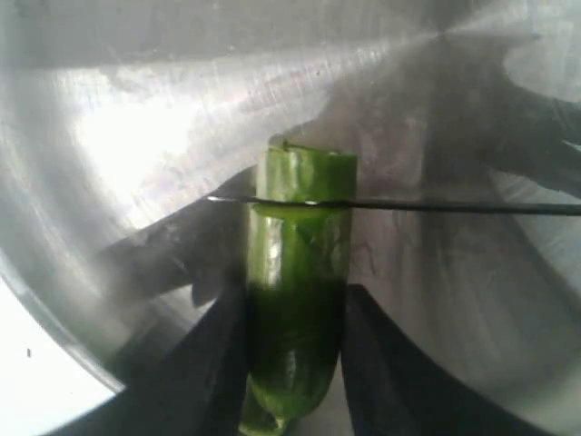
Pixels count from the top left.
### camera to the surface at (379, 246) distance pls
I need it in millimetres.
~127 millimetres

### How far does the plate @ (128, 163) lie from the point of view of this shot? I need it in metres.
~0.118 metres

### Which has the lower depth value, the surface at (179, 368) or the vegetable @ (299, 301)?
The surface at (179, 368)

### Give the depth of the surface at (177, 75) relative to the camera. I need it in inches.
~4.6 inches

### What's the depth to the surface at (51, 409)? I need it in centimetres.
~12.3 centimetres

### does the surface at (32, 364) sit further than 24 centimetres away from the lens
No

